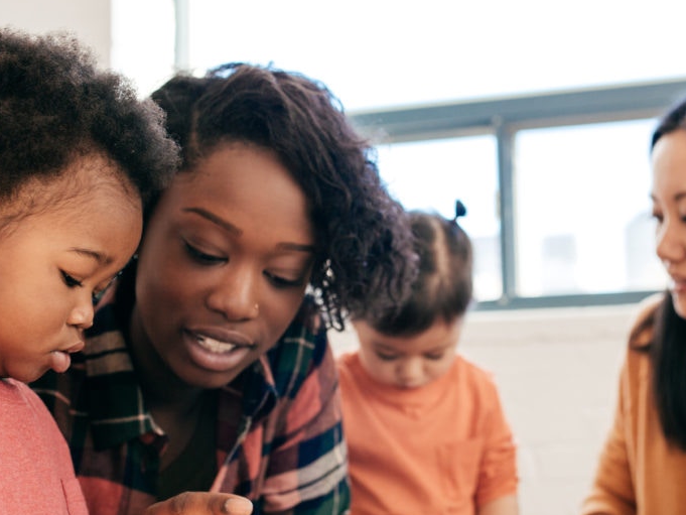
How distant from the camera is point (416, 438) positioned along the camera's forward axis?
1495 mm

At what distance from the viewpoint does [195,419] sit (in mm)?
1065

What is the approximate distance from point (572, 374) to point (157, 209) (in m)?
1.20

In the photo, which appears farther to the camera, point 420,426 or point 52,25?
point 52,25

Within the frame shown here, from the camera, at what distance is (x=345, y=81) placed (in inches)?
93.9

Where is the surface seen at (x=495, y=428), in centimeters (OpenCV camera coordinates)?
(25, 28, 156)

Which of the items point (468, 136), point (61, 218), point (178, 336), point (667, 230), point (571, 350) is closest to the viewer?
point (61, 218)

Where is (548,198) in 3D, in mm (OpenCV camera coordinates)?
(473, -137, 2204)

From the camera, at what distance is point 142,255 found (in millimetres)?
988

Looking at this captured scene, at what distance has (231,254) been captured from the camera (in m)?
0.93

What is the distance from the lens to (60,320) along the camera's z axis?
0.66 m

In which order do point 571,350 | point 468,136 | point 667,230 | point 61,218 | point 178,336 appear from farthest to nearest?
point 468,136, point 571,350, point 667,230, point 178,336, point 61,218

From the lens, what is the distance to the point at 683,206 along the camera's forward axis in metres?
1.29

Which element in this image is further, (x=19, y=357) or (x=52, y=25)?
(x=52, y=25)

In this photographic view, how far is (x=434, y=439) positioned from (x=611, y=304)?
0.77 metres

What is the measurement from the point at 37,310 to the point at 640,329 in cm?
110

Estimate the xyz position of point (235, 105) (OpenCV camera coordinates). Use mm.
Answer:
(-109, -154, 997)

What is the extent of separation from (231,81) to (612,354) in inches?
46.2

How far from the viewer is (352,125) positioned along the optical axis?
1.09m

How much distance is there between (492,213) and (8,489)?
1.71m

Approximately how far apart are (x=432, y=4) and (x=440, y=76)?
6.8 inches

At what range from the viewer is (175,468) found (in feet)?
3.37

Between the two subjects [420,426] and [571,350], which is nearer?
[420,426]
